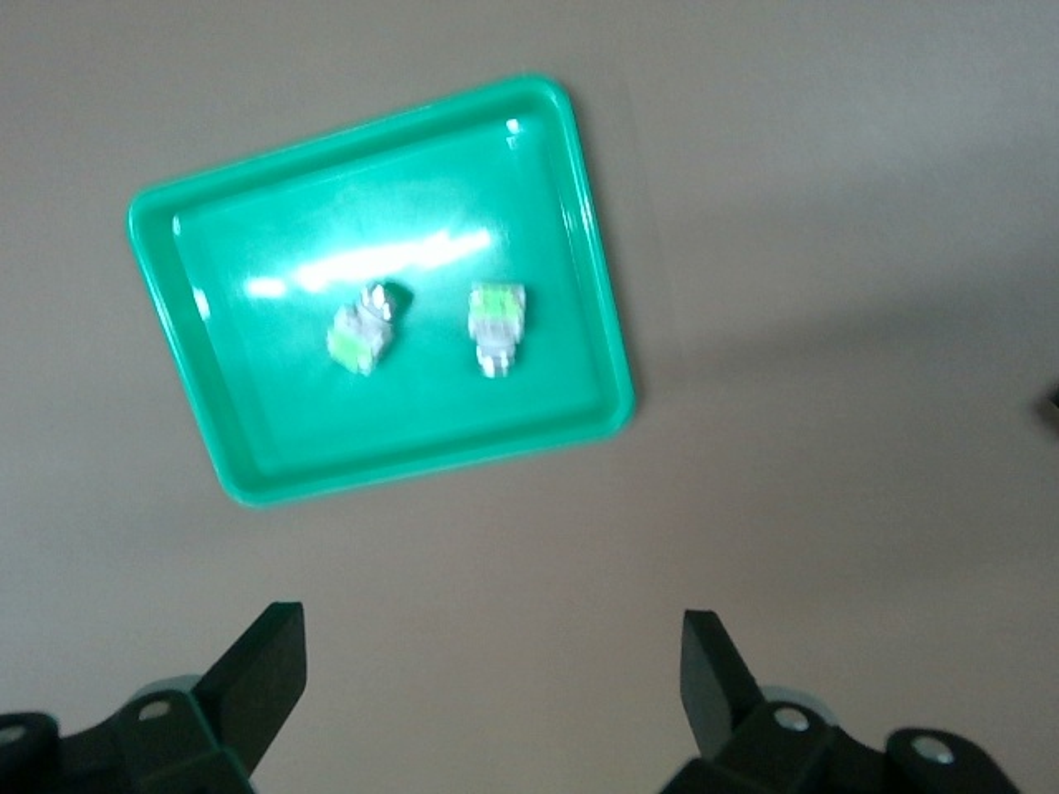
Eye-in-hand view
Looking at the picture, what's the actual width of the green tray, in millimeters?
about 335 millimetres
